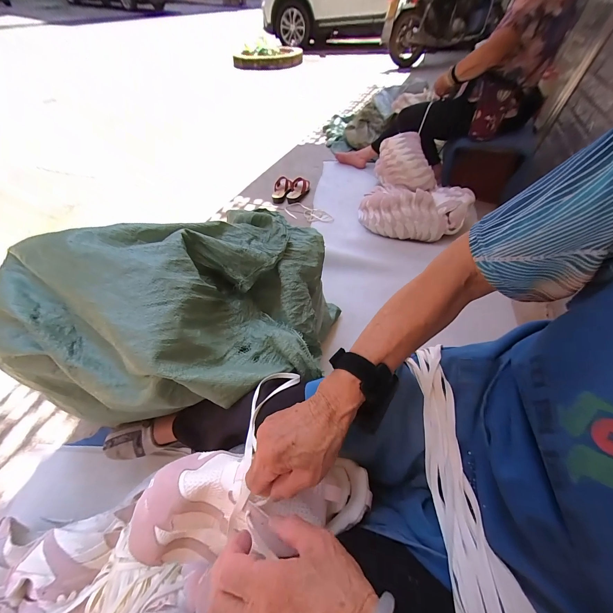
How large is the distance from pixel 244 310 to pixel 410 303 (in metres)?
0.397

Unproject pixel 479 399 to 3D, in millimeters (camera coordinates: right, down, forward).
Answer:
(207, 111, 322)

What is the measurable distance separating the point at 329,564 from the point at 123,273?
0.439m

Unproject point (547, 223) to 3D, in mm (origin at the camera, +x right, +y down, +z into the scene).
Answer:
(188, -65, 210)

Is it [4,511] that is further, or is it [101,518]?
[4,511]

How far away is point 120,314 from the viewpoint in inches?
15.21

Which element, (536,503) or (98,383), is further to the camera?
(98,383)

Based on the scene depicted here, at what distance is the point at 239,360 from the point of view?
502 mm

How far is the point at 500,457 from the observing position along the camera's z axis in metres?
0.262

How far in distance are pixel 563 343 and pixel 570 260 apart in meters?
0.075

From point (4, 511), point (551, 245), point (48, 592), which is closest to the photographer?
point (551, 245)

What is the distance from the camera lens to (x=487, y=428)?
0.289m

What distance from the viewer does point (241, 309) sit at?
58.7 centimetres

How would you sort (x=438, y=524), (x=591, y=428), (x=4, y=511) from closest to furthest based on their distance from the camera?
(x=591, y=428)
(x=438, y=524)
(x=4, y=511)

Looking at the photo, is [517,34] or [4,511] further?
[517,34]

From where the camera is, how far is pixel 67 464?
0.657 m

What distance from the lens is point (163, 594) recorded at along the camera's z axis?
41.0 cm

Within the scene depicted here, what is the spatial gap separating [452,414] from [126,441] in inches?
24.91

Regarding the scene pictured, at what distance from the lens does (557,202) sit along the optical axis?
0.672 feet

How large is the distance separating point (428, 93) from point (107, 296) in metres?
1.694

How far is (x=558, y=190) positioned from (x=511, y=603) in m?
0.346

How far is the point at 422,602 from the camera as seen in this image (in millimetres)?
237

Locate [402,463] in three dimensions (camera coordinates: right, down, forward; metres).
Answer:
(0.117, 0.191, 0.325)
